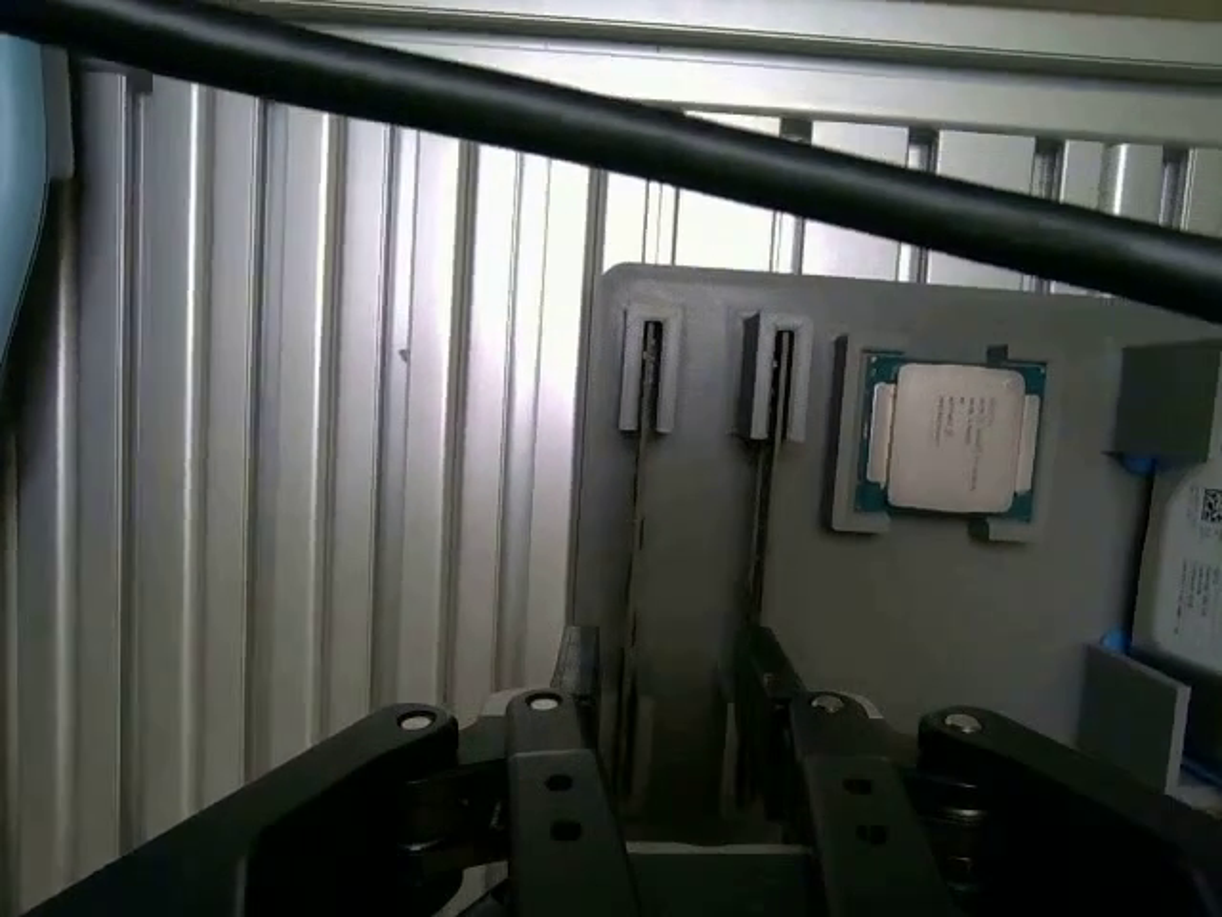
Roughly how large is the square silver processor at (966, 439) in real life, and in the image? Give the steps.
Actual size ≈ 4.8 cm
Edges: (872, 431), (1031, 445)
Size in the image = √((1031 − 872)² + (445 − 431)²) = 160 px
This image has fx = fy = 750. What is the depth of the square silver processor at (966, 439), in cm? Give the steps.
Depth = focal length × actual size / size in the image = 750 × 4.8 / 160 = 22.5 cm
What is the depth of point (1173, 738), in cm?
19.8
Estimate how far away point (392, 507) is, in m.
0.238
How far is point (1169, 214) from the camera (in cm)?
23.5
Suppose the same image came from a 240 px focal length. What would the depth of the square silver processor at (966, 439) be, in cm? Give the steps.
Depth = focal length × actual size / size in the image = 240 × 4.8 / 160 = 7.2 cm
